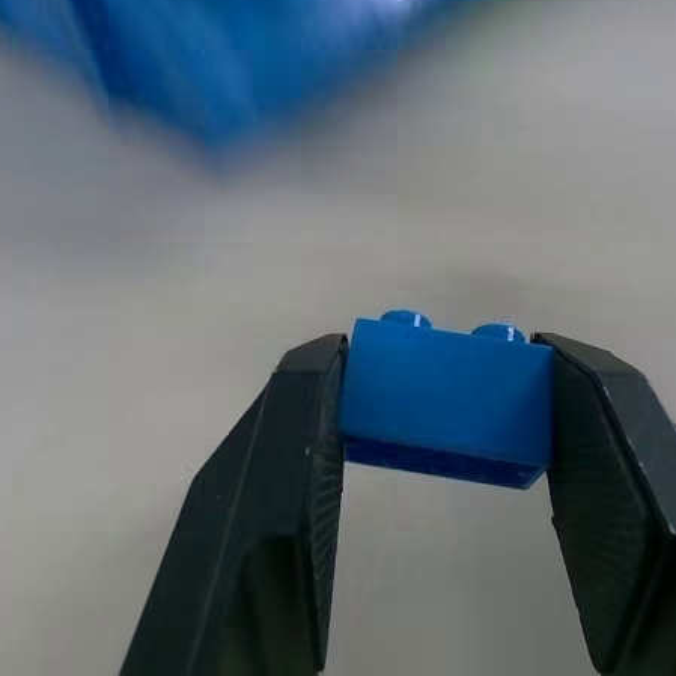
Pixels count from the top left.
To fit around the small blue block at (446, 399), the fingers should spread 2.2 centimetres.
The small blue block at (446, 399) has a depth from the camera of 8.8 centimetres.
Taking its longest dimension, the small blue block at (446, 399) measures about 3.1 centimetres.
